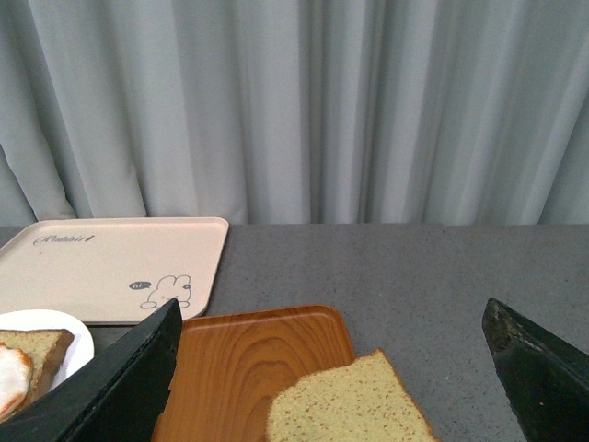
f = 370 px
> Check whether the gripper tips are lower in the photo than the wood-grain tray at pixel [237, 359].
no
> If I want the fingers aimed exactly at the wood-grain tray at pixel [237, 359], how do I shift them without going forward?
3.0 inches left, 11.2 inches down
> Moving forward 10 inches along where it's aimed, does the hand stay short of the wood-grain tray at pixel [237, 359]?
no
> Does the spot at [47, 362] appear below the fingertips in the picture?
yes
